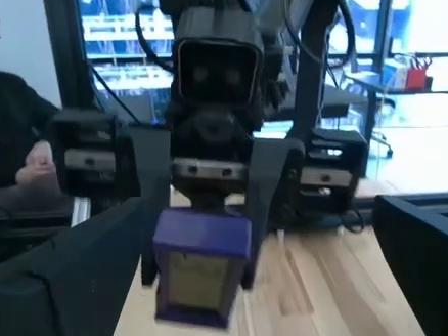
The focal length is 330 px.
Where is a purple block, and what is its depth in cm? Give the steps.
Pixel: (202, 242)
Opposite edges: (156, 261), (241, 274)
Span in the image = √((241 - 156)² + (274 - 261)²) = 86 px
Real span ≈ 3.2 cm
Distance = focal length · real span / span in the image = 330 · 3.2 / 86 = 12.3 cm
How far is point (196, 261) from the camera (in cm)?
12.0
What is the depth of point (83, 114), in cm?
19.0
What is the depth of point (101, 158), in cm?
19.2
